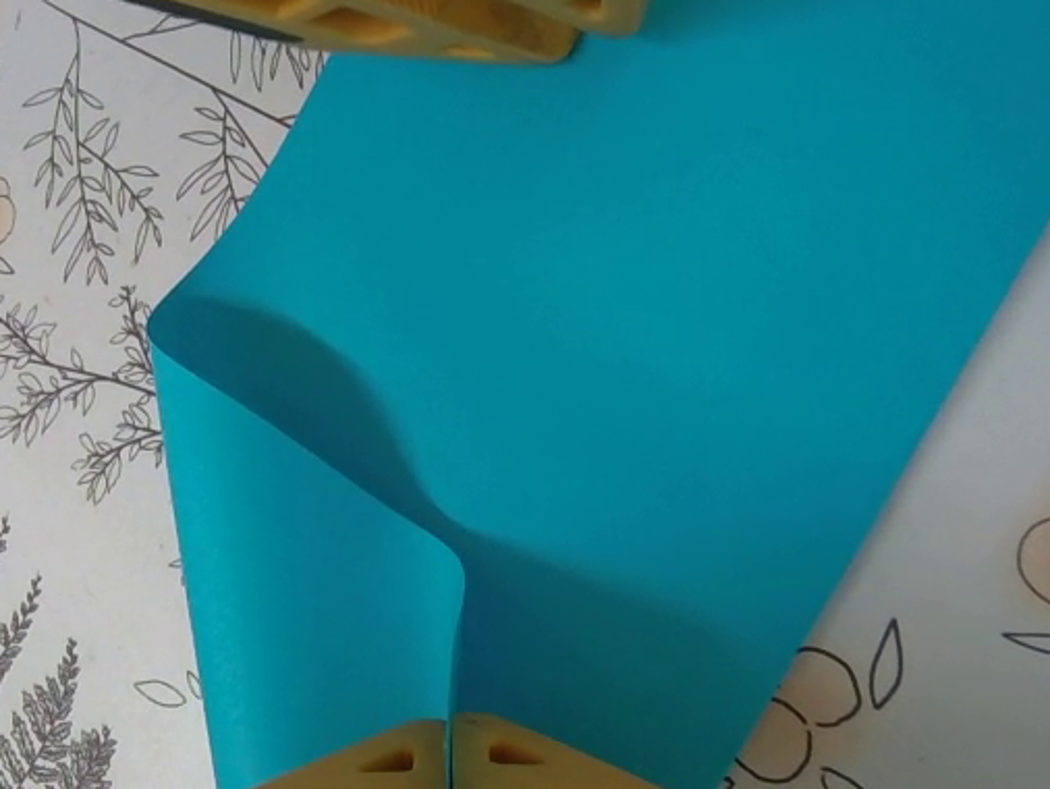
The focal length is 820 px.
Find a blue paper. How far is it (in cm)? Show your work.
Pixel: (625, 316)
Edges: (158, 382), (953, 382)
Span in the image = 953 − 158 = 795 px
Real span ≈ 10.3 cm
Depth = focal length × real span ÷ span in the image = 820 × 10.3 ÷ 795 = 10.6 cm
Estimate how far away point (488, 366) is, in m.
0.11
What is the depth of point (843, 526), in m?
0.09
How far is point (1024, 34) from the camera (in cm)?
8.8
